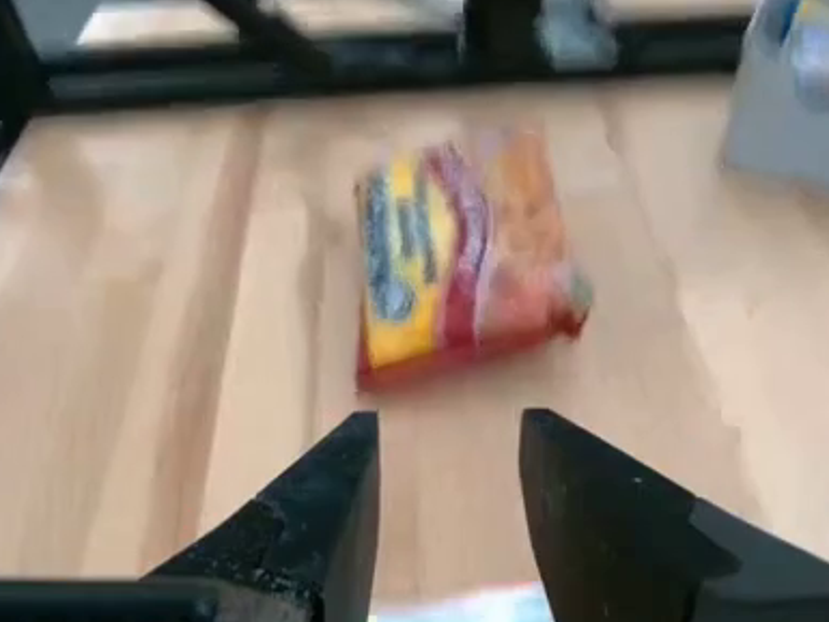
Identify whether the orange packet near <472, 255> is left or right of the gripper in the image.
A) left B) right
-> B)
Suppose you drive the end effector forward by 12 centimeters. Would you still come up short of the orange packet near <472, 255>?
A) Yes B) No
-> A)
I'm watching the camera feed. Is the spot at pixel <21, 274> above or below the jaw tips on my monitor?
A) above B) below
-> A)
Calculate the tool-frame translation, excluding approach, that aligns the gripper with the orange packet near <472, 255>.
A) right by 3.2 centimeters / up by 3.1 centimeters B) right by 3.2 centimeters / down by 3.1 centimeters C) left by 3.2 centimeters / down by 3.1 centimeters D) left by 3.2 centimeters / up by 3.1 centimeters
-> B)
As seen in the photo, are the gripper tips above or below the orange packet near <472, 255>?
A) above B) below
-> B)
